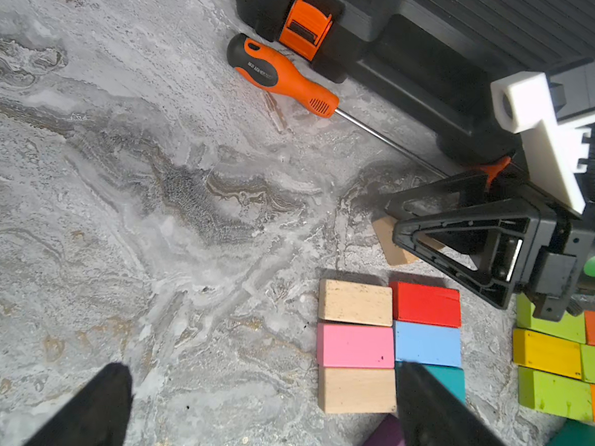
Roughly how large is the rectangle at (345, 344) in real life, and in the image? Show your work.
True span ≈ 6.4 cm
Endpoints: (317, 344), (394, 346)
Span in the image = √((394 - 317)² + (346 - 344)²) = 77 px
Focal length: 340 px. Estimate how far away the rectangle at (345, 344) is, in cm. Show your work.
Distance from the camera = focal length · true span / span in the image = 340 · 6.4 / 77 = 28.3 cm
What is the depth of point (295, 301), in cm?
28.1
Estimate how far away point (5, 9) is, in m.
0.29
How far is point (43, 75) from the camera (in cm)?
28.4
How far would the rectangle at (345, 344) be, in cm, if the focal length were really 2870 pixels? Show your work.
Distance from the camera = focal length · true span / span in the image = 2870 · 6.4 / 77 = 238.5 cm
